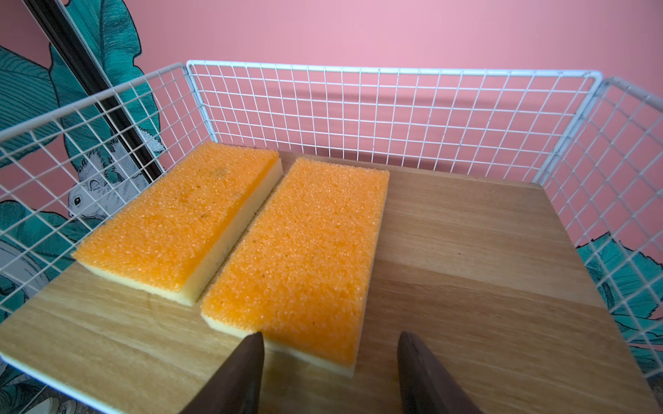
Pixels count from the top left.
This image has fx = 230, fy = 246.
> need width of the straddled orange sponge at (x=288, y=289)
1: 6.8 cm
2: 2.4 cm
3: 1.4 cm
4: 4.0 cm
1: 6.8 cm
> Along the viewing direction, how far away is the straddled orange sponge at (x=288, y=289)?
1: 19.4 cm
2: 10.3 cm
2: 10.3 cm
